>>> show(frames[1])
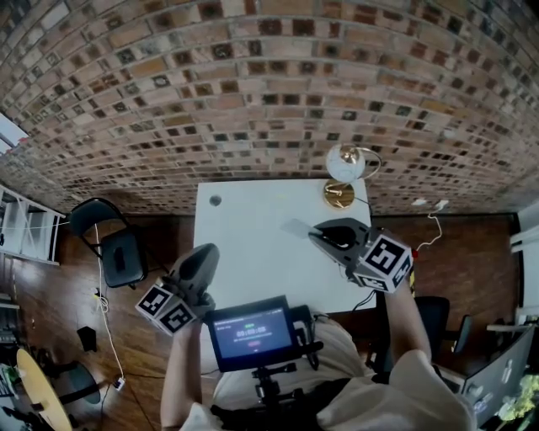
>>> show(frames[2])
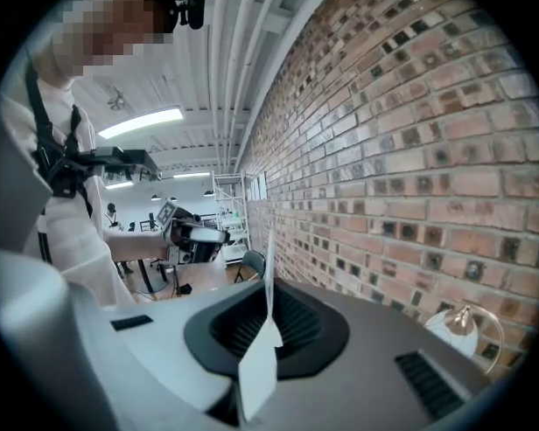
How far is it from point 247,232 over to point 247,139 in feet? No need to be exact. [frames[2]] 6 feet
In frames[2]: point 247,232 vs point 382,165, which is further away point 247,232
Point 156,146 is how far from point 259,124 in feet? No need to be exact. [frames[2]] 10 feet
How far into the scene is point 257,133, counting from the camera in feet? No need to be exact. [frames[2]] 5 feet
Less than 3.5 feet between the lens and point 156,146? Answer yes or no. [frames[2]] no
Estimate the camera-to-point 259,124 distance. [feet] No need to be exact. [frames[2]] 4 feet
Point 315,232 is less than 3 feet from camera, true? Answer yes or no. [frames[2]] yes
